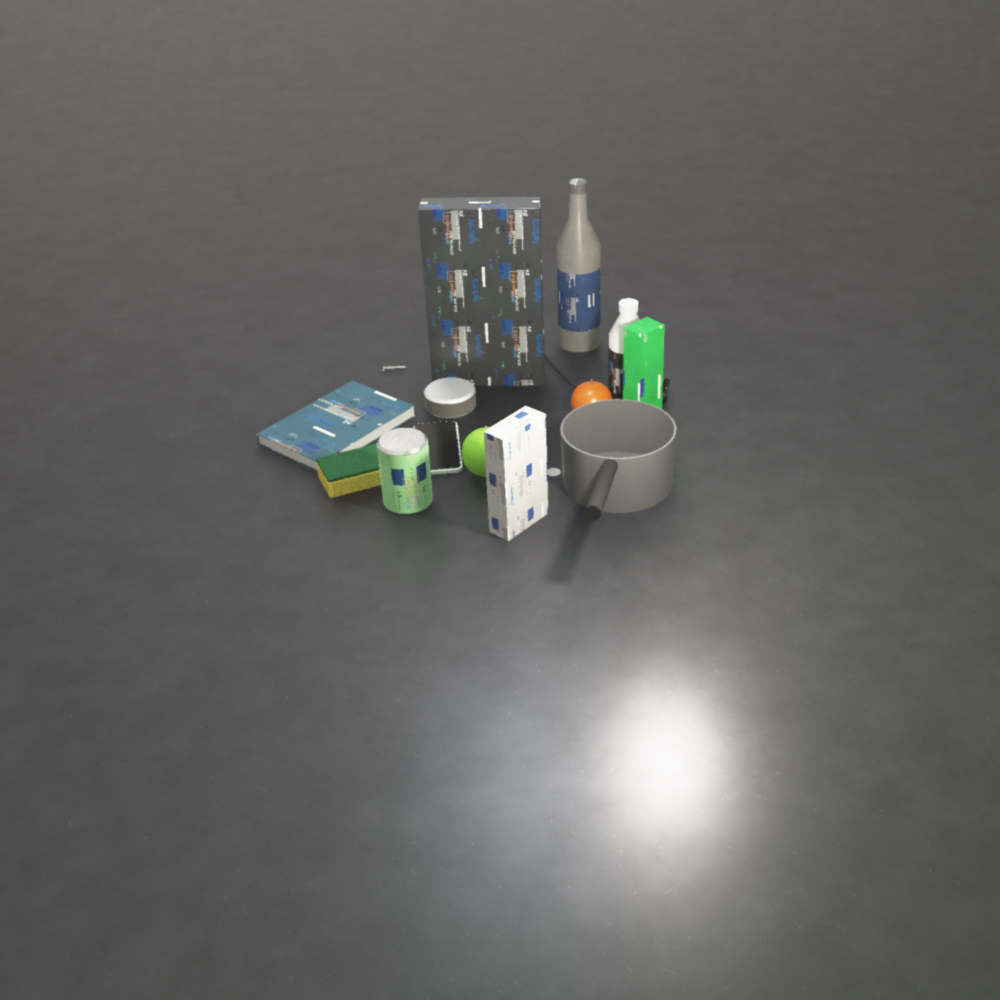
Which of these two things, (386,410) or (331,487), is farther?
(386,410)

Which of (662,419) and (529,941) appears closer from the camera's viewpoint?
(529,941)

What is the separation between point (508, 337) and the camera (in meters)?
2.157

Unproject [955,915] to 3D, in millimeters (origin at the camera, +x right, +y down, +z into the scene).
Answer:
(453, 413, 1282)

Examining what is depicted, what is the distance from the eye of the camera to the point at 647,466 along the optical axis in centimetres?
184.4

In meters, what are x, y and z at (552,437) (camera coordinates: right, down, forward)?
(0.084, -0.100, 2.064)

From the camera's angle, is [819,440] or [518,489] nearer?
[518,489]

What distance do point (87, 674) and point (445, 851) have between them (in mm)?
556

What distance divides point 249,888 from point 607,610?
0.595 metres

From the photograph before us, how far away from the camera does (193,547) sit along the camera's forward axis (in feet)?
6.093

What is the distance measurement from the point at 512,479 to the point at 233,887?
2.247 feet

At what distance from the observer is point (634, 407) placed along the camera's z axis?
1.964 metres

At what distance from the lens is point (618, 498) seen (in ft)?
6.124

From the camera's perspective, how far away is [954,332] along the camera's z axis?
2.299 meters

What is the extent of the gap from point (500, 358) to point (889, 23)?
2.510 meters

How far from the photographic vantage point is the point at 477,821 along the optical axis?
1.409 m

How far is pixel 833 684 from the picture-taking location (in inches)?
61.55

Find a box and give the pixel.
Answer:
(484,289)
